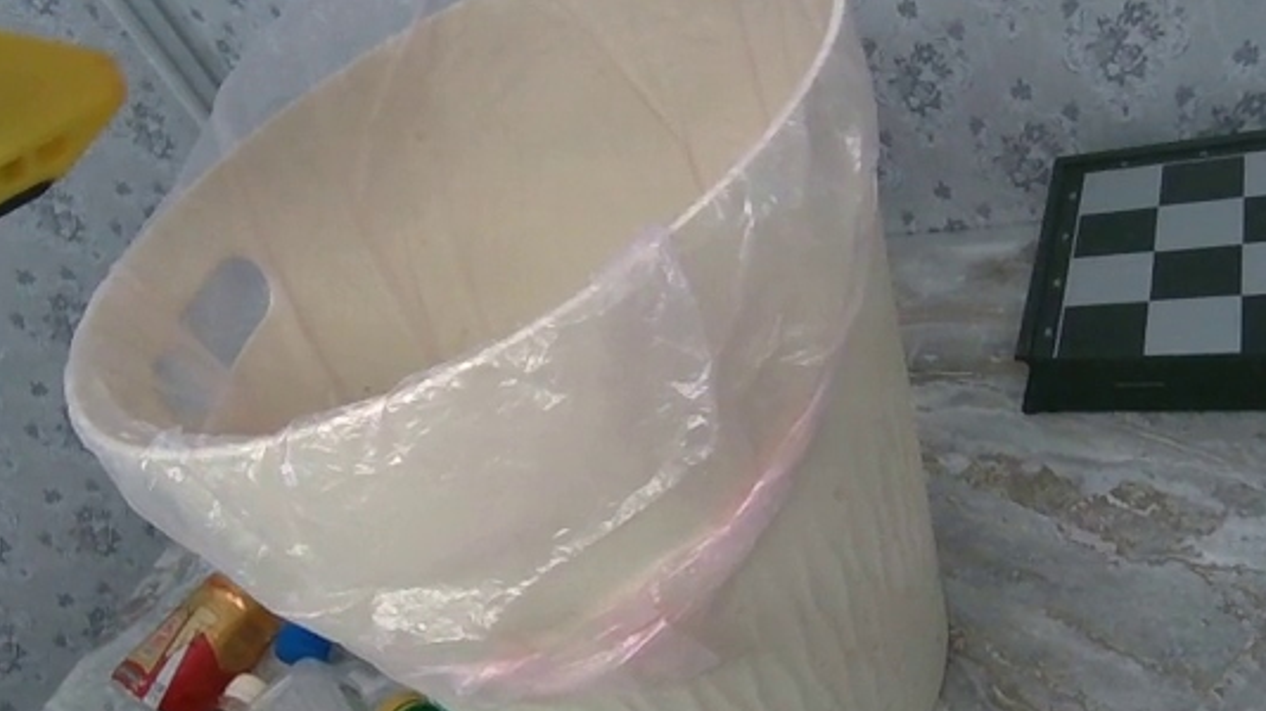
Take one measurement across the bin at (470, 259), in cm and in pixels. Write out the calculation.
True span ≈ 22.5 cm
Edges: (103, 463), (901, 352)
Span in pixels = sqrt((901 - 103)^2 + (463 - 352)^2) = 806 px
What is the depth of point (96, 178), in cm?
75.9
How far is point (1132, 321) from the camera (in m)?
0.465
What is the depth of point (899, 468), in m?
0.312
